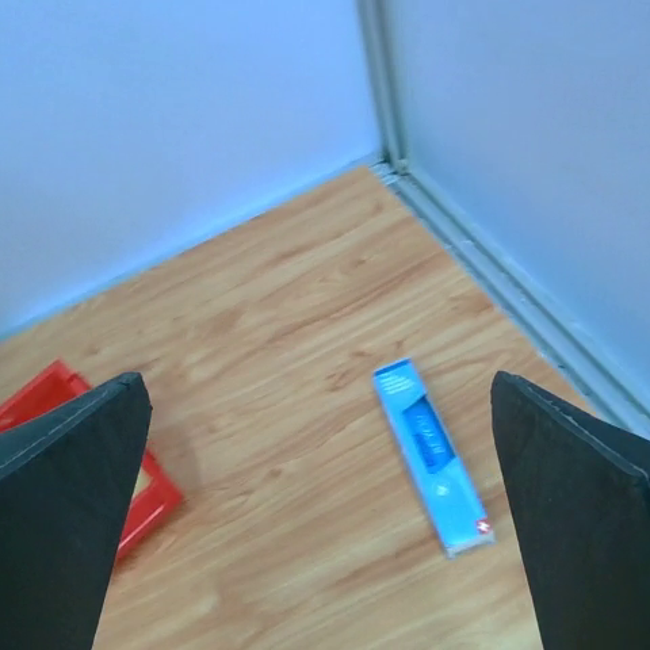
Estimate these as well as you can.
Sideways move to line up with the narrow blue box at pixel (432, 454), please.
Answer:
Maybe 9.5 cm right.
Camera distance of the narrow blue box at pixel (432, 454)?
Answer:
It's about 45.8 cm away.
